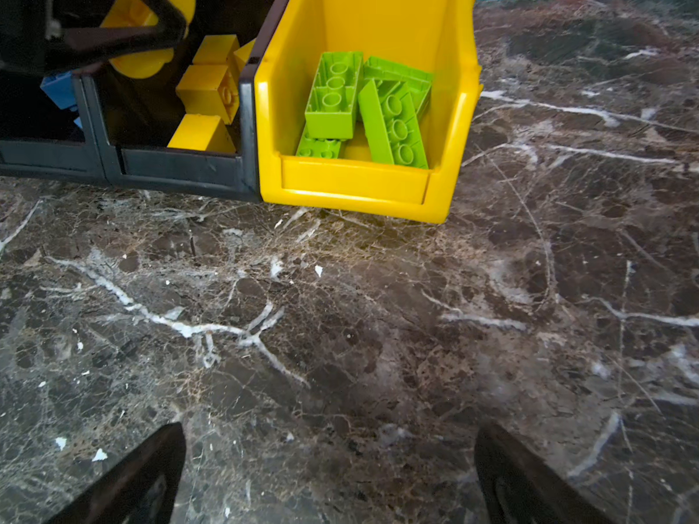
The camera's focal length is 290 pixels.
[request] The studs-up blue brick at x=58, y=86 would linger in the frame longest under a pan in which direction, left or right?
[reply] left
[request] So that the arms' paths don't cross, which object should the left-hand arm in the image handle, the lime green lego at x=337, y=81 or the yellow brick at x=206, y=88?
[reply] the yellow brick
[request] For a vector drawn from the lime green lego at x=337, y=81 to the studs-up blue brick at x=58, y=86 in image coordinates, does its horizontal component point right or left?
[reply] left
